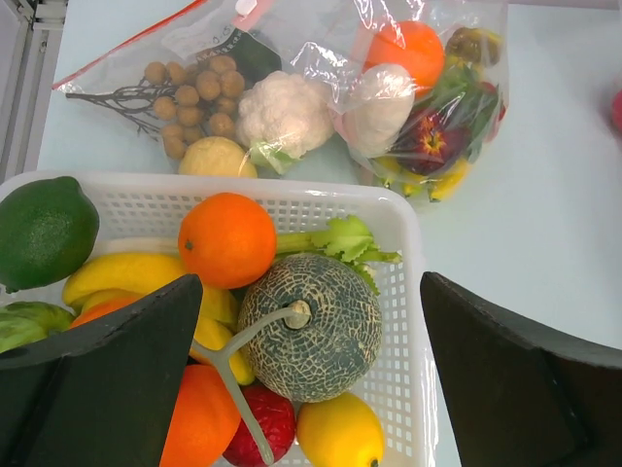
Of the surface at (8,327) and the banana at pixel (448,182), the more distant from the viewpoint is the banana at pixel (448,182).
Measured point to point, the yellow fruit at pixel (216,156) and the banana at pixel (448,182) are 23.1cm apart.
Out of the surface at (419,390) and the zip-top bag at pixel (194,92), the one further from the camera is the zip-top bag at pixel (194,92).
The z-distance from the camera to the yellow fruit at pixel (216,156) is 35.4cm.
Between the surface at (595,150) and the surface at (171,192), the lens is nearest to the surface at (171,192).
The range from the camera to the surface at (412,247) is 32.2cm.
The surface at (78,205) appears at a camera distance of 28.5cm.
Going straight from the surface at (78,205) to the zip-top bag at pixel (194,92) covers 16.4cm.
